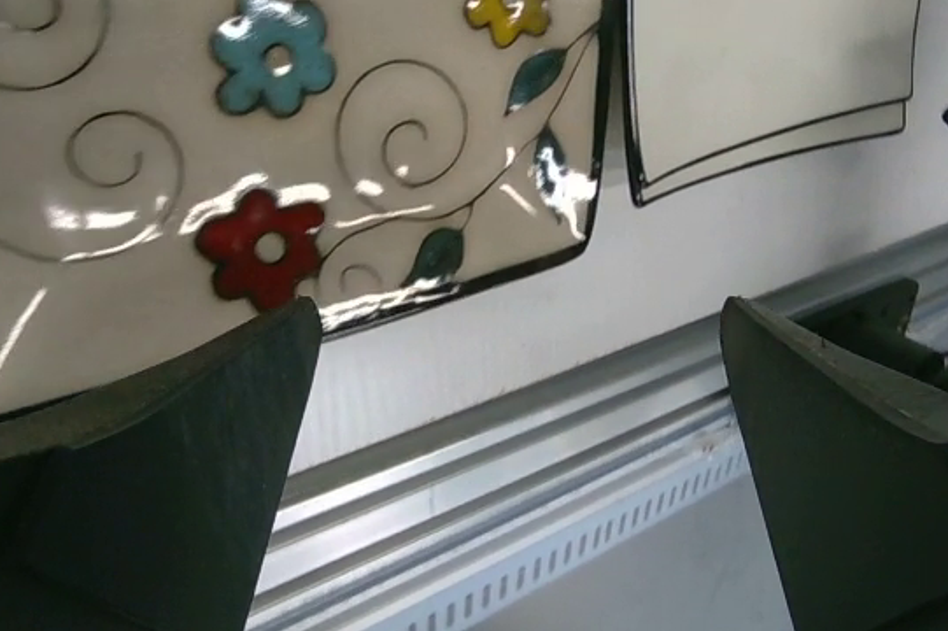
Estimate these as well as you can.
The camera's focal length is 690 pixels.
For alignment with the cream flowered plate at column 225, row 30, the direction of travel is left.
With respect to the gripper tips, the lateral displacement of the aluminium rail is 1 centimeter right.
Looking down the gripper's axis, the fingertips are behind the aluminium rail by 7 centimeters.
